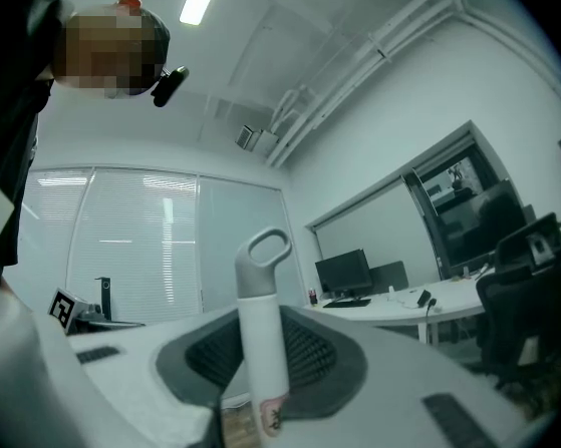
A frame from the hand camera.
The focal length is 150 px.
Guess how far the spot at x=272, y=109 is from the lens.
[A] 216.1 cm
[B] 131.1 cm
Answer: A
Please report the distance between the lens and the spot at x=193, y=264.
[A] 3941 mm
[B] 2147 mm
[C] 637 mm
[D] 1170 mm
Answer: D
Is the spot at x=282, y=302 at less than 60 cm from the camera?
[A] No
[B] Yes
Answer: A
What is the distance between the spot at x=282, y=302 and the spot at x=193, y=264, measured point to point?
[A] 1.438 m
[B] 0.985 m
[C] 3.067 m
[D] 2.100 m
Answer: B
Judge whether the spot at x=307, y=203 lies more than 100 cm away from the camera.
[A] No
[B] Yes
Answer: B
